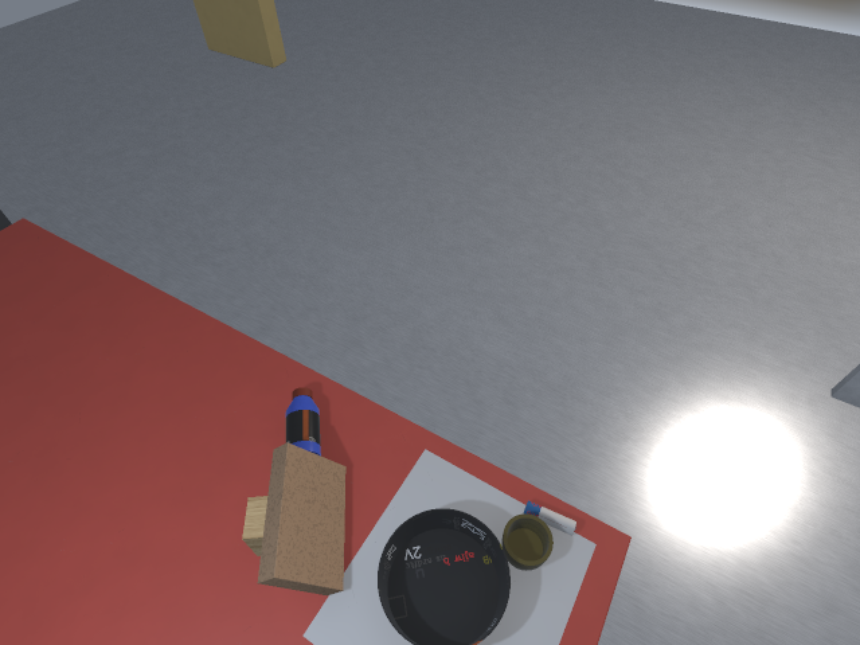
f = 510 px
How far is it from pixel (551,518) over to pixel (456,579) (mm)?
142 mm
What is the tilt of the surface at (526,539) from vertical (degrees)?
90 degrees
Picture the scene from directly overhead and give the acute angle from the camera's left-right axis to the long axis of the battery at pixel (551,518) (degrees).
25 degrees
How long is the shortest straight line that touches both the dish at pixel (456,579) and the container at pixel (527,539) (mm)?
9 mm
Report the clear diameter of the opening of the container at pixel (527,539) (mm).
51 mm
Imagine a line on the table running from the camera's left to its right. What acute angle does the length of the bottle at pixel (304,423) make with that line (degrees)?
80 degrees
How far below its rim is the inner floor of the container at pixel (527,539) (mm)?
32 mm
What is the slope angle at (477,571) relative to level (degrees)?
0 degrees
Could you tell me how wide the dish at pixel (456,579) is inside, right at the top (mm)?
146 mm
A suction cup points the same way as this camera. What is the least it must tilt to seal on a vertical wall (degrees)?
50 degrees
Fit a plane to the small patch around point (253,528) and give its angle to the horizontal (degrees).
0 degrees
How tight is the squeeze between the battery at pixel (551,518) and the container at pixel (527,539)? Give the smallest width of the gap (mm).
9 mm
